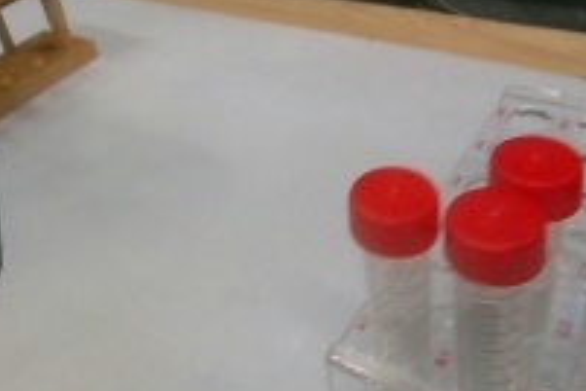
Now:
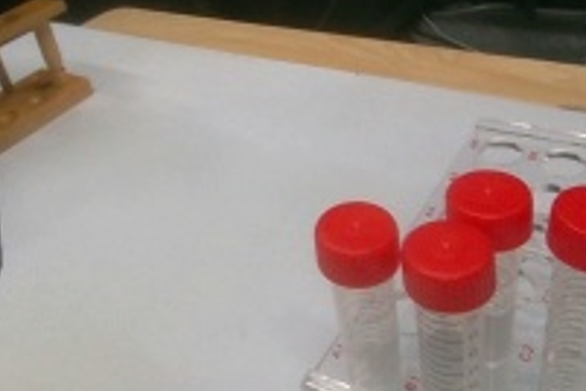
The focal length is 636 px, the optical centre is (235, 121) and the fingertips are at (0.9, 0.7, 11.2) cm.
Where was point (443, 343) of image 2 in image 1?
[484, 318]
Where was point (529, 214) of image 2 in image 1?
[579, 182]
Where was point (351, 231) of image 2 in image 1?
[388, 198]
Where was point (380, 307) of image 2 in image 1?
[413, 279]
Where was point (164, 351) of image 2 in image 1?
[174, 321]
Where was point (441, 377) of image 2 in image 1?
[478, 353]
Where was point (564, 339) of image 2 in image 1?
out of view
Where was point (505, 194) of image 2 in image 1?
[554, 160]
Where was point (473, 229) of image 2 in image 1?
[521, 197]
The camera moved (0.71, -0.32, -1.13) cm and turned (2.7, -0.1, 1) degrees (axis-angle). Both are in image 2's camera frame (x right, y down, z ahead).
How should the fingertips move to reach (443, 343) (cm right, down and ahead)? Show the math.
Match in image 1: (484, 318)
Lens distortion: small
Corrected for the turn = (484, 318) rotated by (-2.7, 0.1, -1) degrees = (493, 347)
Shift in x = 493 - 443 = 50 px
Pixels from centre = 493 - 235 = 258 px
Depth = (focal length * move right - pixels from centre * move ahead) / shift = (636 * 0.71 - 258 * (-1.13)) / 50 = (451.56 - (-291.54)) / 50 = 743.1 / 50 = 14.9 cm
Right of the camera = (x - centre x) * depth / focal length = (443 - 235) * 14.9 / 636 = 4.9 cm
Down from the camera = (y - centre y) * depth / focal length = (343 - 121) * 14.9 / 636 = 5.2 cm
From the fingertips = (right, down, depth) - fingertips = (4.9, 5.2, 14.9) - (0.9, 0.7, 11.2) = (4.0, 4.5, 3.7) cm
Between the fingers? no
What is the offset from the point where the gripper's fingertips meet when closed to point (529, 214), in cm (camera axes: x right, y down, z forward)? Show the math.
Match in image 1: (579, 182)
Lens distortion: small
Corrected for the turn = (579, 182) rotated by (-2.7, 0.1, -1) degrees = (584, 206)
Shift in x = 584 - 529 = 55 px
Pixels from centre = 584 - 235 = 349 px
Depth = (focal length * move right - pixels from centre * move ahead) / shift = (636 * 0.71 - 349 * (-1.13)) / 55 = (451.56 - (-394.37)) / 55 = 845.93 / 55 = 15.4 cm
Right of the camera = (x - centre x) * depth / focal length = (529 - 235) * 15.4 / 636 = 7.1 cm
Down from the camera = (y - centre y) * depth / focal length = (214 - 121) * 15.4 / 636 = 2.3 cm
From the fingertips = (right, down, depth) - fingertips = (7.1, 2.3, 15.4) - (0.9, 0.7, 11.2) = (6.2, 1.6, 4.2) cm
Between the fingers? no
